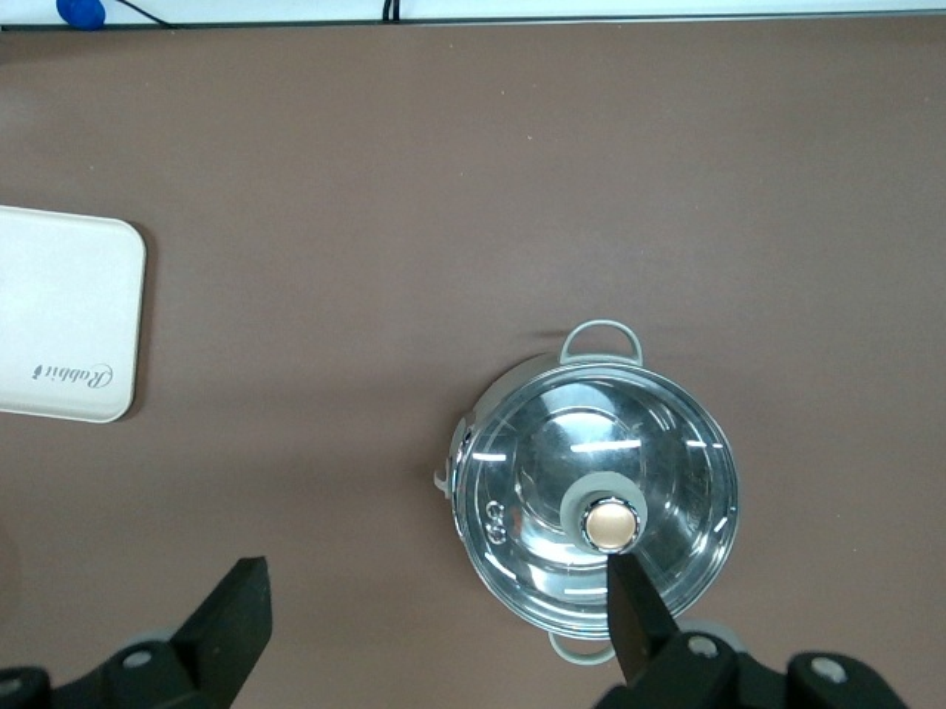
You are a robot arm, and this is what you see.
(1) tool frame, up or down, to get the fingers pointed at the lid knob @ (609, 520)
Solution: down
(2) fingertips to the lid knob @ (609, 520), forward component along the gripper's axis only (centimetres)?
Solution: 25.6 centimetres
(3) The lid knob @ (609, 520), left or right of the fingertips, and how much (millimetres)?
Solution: right by 113 millimetres
